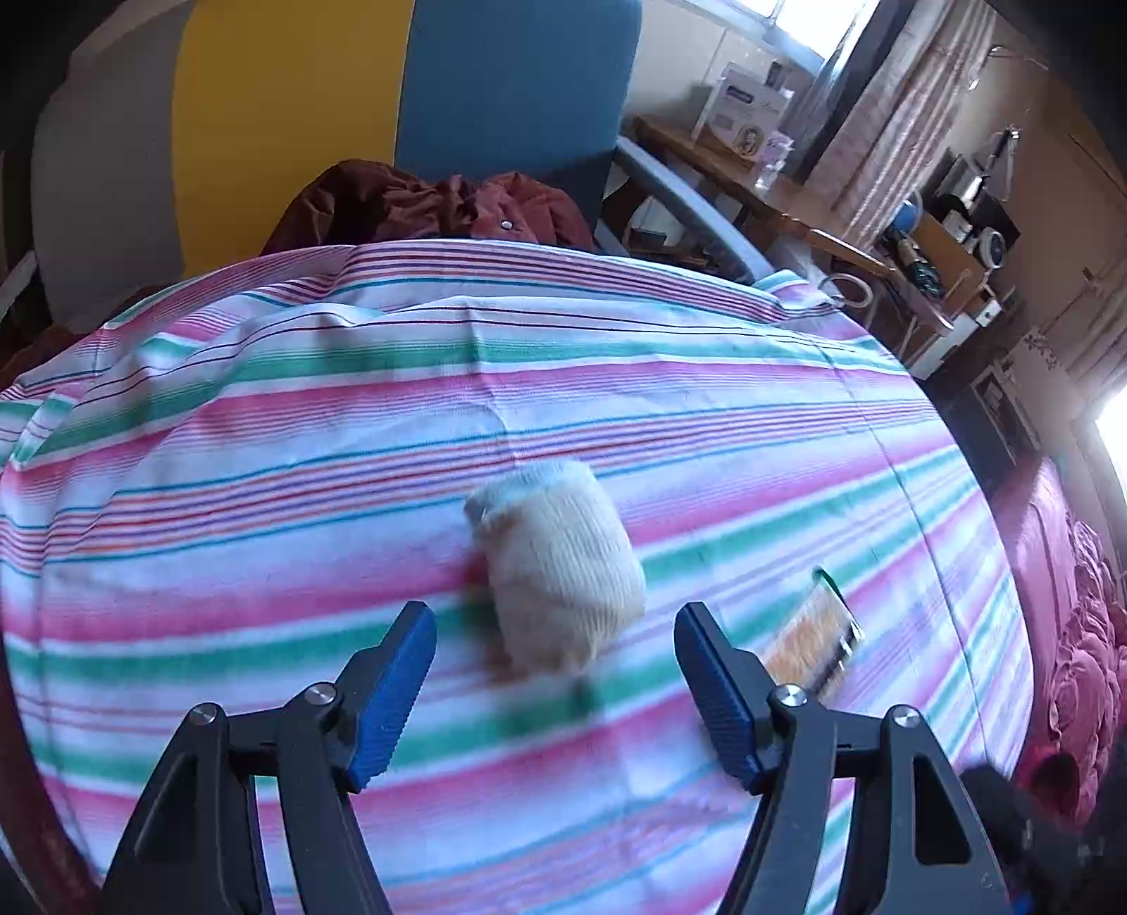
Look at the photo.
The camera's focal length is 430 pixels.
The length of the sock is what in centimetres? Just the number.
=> 7.5
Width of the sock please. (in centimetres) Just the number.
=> 5.3
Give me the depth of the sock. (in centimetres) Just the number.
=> 14.2
